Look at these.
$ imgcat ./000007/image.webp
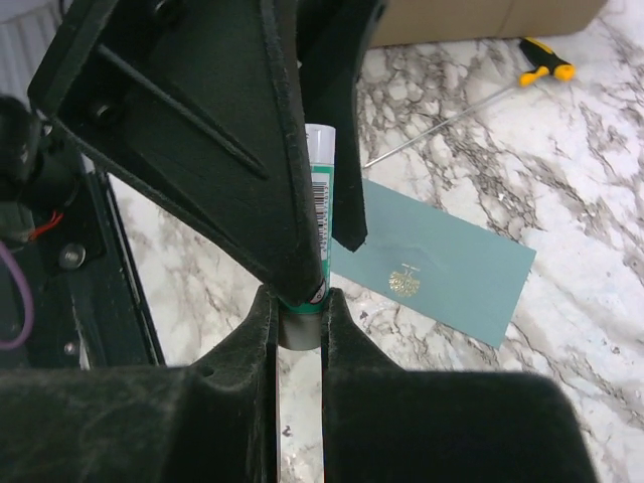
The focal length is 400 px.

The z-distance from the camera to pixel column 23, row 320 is 432 mm.
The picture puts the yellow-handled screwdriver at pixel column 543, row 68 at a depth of 441 mm.
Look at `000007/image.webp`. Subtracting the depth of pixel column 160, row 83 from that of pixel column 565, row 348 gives 285 mm.
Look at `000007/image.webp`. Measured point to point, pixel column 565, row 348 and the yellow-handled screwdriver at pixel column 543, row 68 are 307 mm apart.
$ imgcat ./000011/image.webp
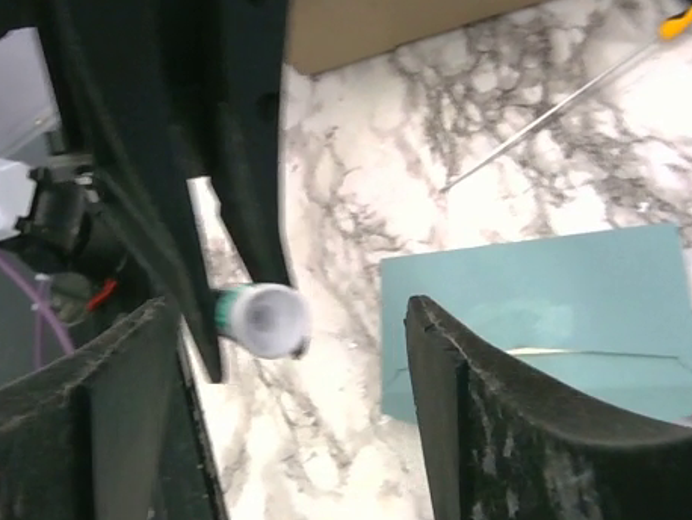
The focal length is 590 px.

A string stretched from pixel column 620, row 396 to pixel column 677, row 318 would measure 65 mm.
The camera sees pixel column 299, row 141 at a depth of 589 mm.
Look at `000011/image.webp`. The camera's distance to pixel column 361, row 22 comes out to 524 mm.
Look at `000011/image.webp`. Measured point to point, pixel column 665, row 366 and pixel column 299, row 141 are 370 mm apart.
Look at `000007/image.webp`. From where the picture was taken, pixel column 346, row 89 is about 179 mm away.
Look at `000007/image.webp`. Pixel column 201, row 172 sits 105 mm from the camera.
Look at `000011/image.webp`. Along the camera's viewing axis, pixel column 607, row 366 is 417 mm out.
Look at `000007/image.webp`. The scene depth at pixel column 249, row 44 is 96 mm.
